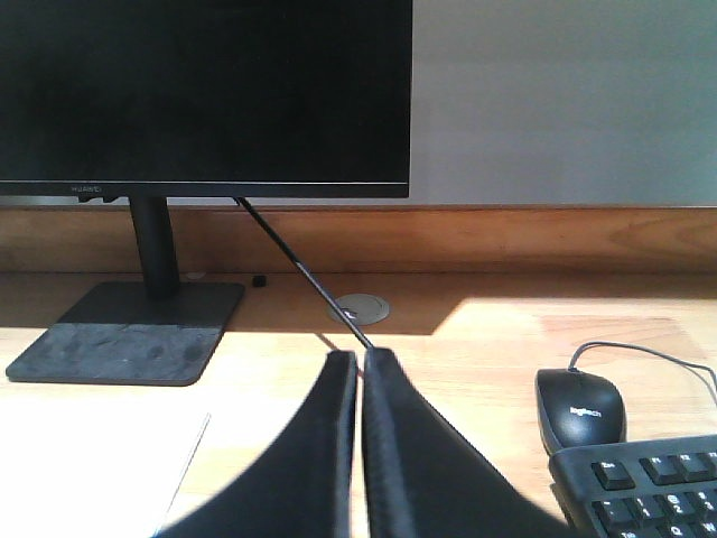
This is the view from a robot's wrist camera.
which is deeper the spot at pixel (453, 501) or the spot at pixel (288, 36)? spot at pixel (288, 36)
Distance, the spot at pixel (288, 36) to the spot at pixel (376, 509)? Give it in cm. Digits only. 39.9
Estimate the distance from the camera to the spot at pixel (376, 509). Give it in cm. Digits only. 8.1
